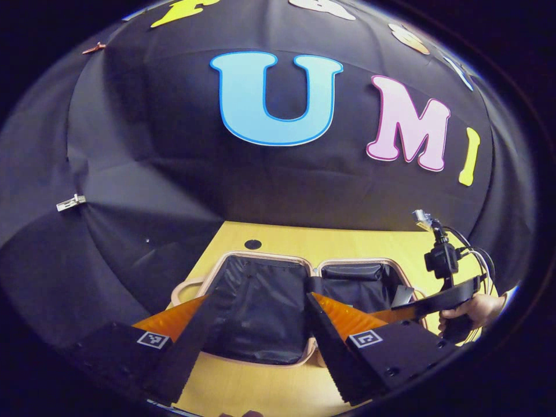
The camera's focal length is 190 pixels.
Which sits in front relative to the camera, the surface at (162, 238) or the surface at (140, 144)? The surface at (140, 144)
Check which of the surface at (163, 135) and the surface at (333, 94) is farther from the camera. The surface at (163, 135)
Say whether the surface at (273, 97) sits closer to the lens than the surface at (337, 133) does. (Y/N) Y
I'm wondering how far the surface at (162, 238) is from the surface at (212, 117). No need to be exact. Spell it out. Fifty-one centimetres
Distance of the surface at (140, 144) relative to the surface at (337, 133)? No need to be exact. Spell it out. Fifty-nine centimetres
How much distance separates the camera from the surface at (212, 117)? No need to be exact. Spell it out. Forty-two centimetres
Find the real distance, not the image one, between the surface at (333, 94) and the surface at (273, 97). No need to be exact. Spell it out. Sixteen centimetres
